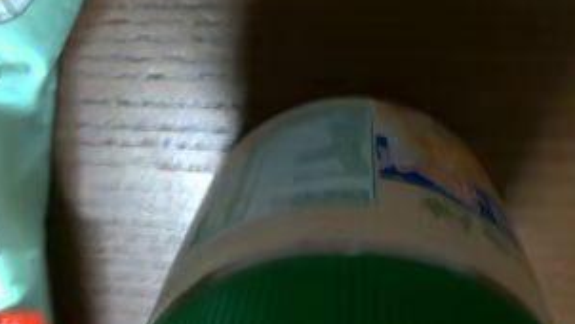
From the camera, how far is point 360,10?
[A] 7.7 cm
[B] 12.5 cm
[B]
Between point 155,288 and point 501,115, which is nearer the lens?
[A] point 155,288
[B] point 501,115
[B]
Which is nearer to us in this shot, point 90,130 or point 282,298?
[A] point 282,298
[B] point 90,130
[A]
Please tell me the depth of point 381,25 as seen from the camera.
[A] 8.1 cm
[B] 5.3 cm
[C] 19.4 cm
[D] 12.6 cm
[D]
